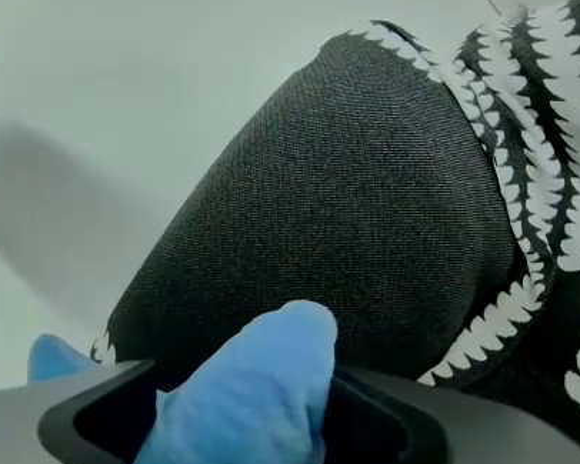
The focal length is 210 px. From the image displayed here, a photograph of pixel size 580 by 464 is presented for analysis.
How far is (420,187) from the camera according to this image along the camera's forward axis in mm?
167

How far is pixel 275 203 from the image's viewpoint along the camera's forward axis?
170 millimetres

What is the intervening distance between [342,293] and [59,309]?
1.146 feet

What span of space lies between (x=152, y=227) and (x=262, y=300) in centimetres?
15.1

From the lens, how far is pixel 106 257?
0.191m

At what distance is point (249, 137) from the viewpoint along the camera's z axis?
186 millimetres

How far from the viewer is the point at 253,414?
55 millimetres

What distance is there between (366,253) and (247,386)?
0.425 ft

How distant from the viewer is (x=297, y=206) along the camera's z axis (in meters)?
0.169

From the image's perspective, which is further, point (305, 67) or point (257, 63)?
point (257, 63)

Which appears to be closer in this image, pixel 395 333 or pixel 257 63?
pixel 395 333

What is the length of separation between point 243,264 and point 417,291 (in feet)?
0.452

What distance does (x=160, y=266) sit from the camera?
170 millimetres

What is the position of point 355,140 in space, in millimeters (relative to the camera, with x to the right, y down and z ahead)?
(53, -72, 172)

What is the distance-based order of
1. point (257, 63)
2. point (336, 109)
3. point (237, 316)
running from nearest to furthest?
1. point (237, 316)
2. point (336, 109)
3. point (257, 63)

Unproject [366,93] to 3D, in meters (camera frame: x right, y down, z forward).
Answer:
(0.069, -0.119, 0.177)

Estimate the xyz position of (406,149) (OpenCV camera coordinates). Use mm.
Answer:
(95, -67, 170)

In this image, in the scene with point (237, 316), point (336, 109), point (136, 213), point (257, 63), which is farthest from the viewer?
point (257, 63)

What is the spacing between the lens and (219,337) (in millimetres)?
153

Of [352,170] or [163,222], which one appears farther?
[163,222]

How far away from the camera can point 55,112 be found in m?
0.165

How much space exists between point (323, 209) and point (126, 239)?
0.209 metres

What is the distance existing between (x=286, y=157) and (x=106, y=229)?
210 mm
